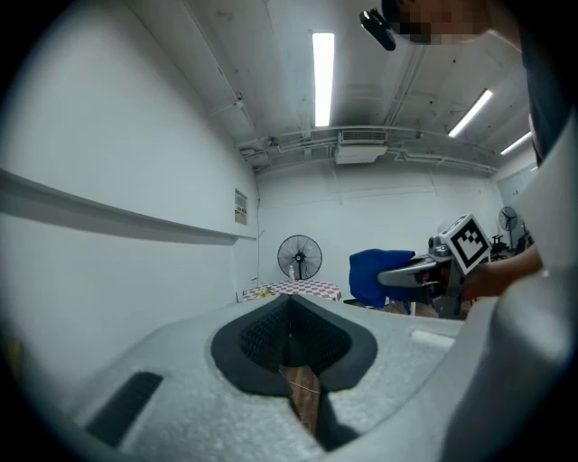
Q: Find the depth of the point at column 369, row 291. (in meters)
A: approx. 0.21 m
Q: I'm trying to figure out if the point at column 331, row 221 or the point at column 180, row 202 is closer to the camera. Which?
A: the point at column 180, row 202
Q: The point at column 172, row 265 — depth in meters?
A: approx. 1.01 m
